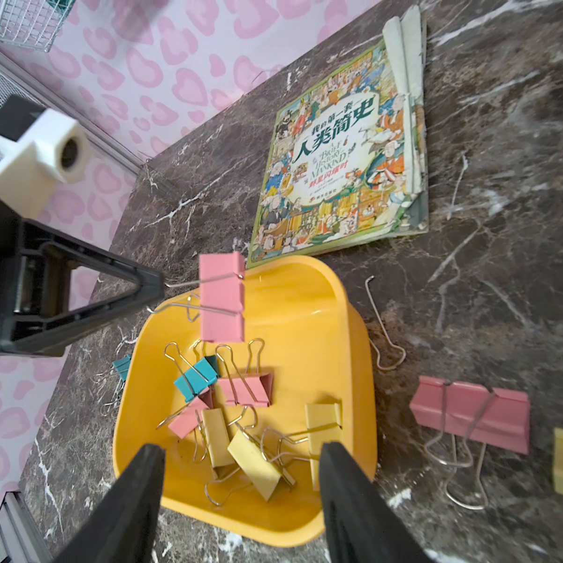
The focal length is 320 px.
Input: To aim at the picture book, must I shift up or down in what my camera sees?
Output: up
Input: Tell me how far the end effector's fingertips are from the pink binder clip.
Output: 0.109 meters
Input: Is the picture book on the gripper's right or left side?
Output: right
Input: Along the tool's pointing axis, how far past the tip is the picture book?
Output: 0.274 meters
